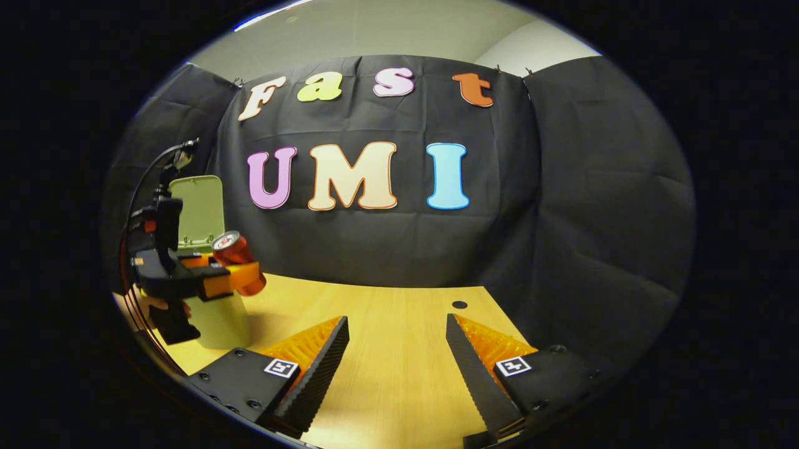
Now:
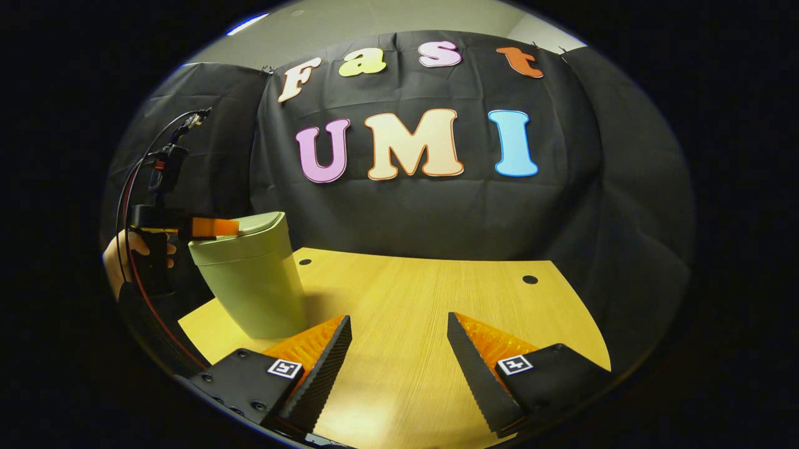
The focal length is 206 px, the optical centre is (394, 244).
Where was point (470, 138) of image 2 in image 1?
[406, 171]
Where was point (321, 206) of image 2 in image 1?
[264, 231]
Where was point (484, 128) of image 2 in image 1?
[421, 161]
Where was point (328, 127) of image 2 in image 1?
[277, 154]
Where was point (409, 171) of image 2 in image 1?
[346, 203]
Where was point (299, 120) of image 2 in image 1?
[253, 142]
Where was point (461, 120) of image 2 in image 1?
[400, 154]
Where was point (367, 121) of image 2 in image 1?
[312, 151]
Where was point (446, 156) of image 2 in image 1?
[381, 190]
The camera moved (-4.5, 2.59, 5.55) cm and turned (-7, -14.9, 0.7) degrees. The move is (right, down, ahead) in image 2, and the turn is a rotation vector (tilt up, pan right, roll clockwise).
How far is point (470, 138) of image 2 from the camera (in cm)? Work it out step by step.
In image 1: (406, 171)
Lens distortion: too large to triangulate
Depth ≈ 59.6 cm
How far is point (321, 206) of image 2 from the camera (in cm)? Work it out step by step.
In image 1: (264, 231)
Lens distortion: too large to triangulate
Depth ≈ 83.6 cm
